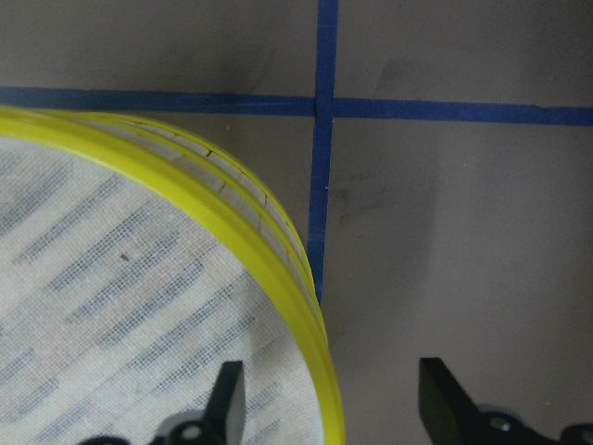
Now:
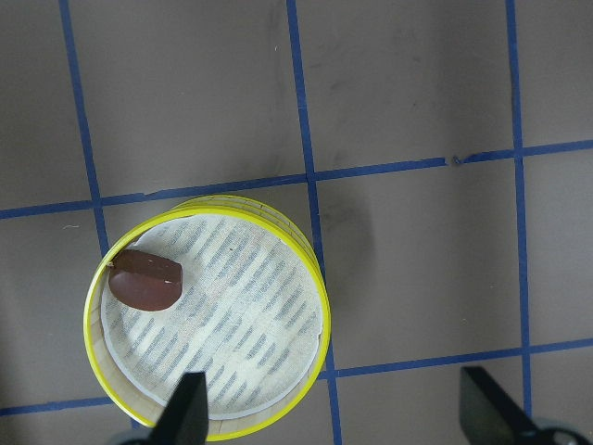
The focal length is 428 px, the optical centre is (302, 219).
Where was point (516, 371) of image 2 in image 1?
out of view
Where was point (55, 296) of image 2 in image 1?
out of view
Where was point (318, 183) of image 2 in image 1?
[337, 121]
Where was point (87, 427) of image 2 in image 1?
out of view
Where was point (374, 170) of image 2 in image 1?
[458, 113]
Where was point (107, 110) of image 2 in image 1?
out of view
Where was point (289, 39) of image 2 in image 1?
out of view
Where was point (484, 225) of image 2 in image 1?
out of view
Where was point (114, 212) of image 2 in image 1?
out of view
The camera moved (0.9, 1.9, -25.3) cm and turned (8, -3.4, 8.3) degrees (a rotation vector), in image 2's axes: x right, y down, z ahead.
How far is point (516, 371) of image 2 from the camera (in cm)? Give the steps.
Match in image 1: out of view, so can't triangulate
Depth by eye: about 52.4 cm
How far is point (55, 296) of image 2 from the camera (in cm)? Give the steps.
Match in image 1: out of view, so can't triangulate
Depth by eye: about 50.0 cm
